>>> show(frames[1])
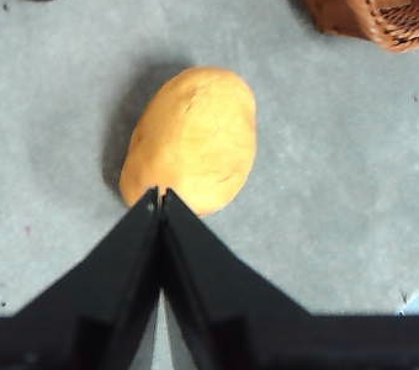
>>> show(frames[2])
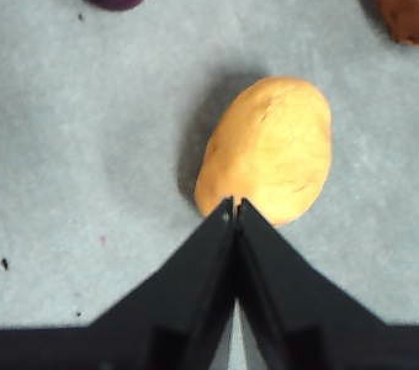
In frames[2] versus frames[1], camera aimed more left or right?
left
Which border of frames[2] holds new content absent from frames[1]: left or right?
left
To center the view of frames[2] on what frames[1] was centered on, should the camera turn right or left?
right
